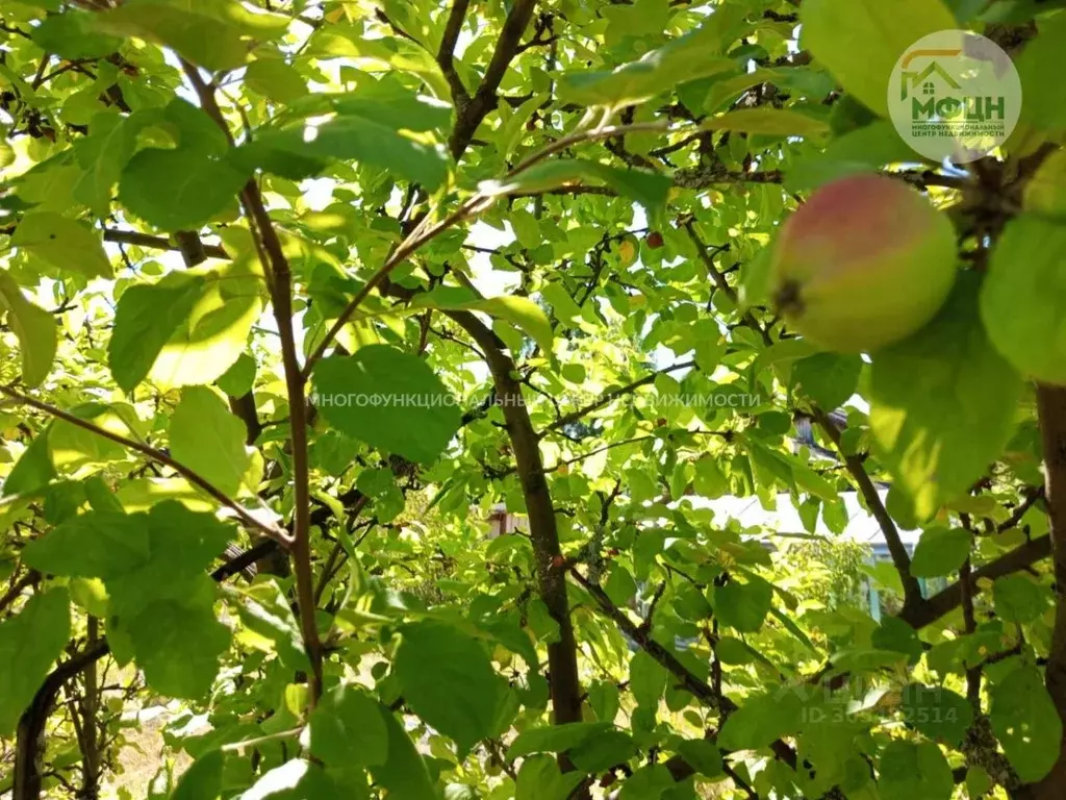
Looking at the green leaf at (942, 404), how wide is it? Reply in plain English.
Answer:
Looks like 0.037 metres.
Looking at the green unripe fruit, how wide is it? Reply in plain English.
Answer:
Looks like 0.043 metres.
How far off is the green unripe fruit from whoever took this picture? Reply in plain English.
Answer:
Roughly 0.313 metres from the viewpoint.
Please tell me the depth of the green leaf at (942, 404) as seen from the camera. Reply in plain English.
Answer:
It's about 0.316 metres away.
